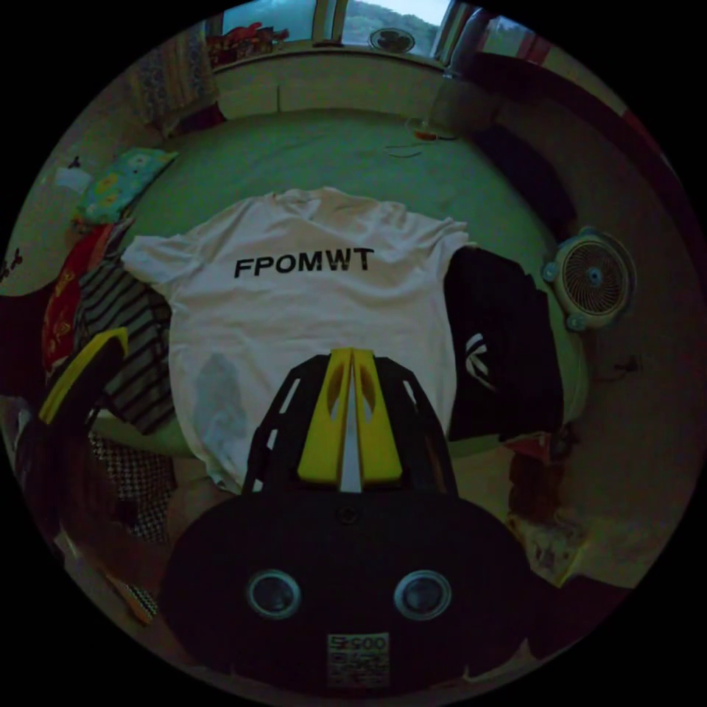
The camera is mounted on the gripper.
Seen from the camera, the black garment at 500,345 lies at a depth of 37.3 centimeters.
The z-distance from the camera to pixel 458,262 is 41.4 centimeters.
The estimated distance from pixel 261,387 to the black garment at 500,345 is 51.4 centimeters.
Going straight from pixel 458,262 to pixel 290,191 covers 53.1 centimeters.
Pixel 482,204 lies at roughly 61.4 centimeters from the camera.
